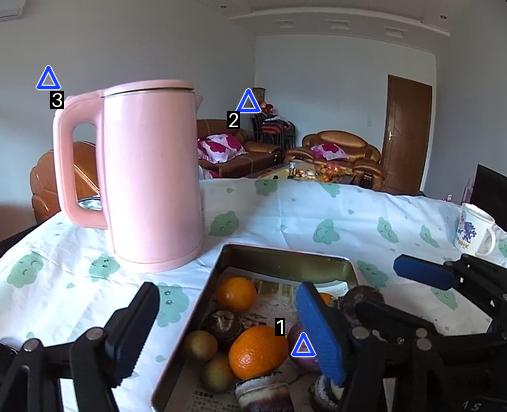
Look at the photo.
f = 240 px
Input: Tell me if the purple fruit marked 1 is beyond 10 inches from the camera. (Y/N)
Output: N
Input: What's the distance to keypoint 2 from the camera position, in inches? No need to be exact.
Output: Close to 171 inches.
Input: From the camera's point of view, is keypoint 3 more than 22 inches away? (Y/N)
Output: Y
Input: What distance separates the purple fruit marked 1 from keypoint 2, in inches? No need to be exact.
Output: They're about 186 inches apart.
